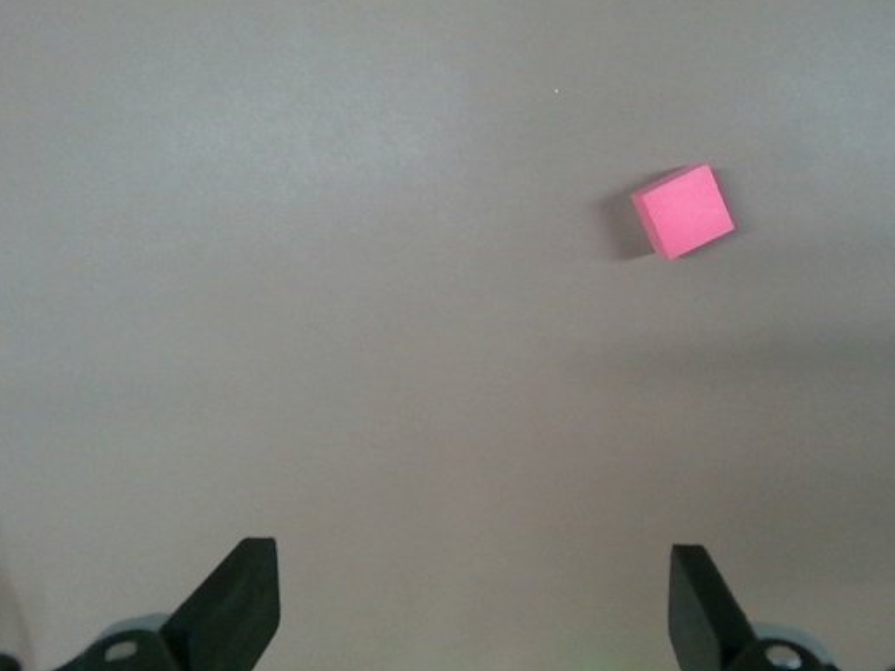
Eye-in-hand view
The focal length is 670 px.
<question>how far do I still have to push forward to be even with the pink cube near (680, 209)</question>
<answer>about 39.6 cm</answer>
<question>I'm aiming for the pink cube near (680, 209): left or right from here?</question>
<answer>right</answer>
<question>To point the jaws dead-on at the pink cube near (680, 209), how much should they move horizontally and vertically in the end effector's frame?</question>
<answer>14.4 cm to the right and 12.7 cm up</answer>
